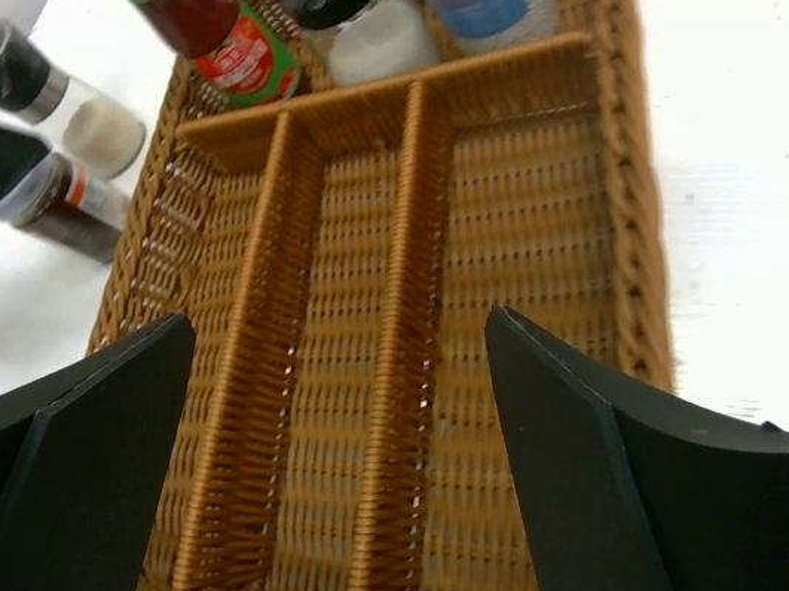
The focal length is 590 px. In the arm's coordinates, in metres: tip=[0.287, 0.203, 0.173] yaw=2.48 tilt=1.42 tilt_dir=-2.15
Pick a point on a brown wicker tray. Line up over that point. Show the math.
Brown wicker tray: pixel (638, 183)
Going straight down, the gripper lands at: (504, 434)
Offset right in the image ≈ 0.080 m
Offset up in the image ≈ 0.072 m
Image right, in the arm's axes = (cos(yaw), sin(yaw)) = (cos(2.48), sin(2.48)) = (-0.789, 0.614)
Image up, in the arm's axes = (-sin(yaw), cos(yaw)) = (-0.614, -0.789)
Move = offset right × image right + offset up × image up = 0.080 × (-0.789, 0.614) + 0.072 × (-0.614, -0.789) = (-0.107, -0.008) m
Target = tip + move = (0.287, 0.203) + (-0.107, -0.008) = (0.180, 0.195) m
Length of the move = √((-0.107)² + (-0.008)²) = 0.107 m
Lined up to begin with (within 0.02 m)? 0.107 ≥ 0.02, so no
